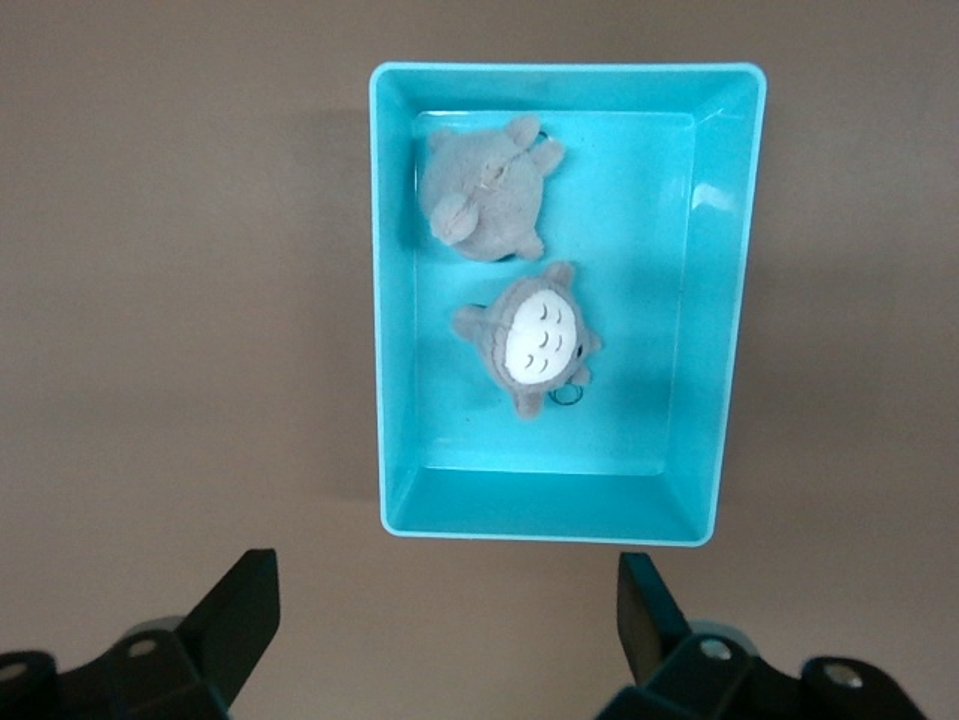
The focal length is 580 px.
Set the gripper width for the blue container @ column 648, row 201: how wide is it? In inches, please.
9.6
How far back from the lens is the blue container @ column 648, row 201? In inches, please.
18.1
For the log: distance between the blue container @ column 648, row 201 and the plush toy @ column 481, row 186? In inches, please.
5.7
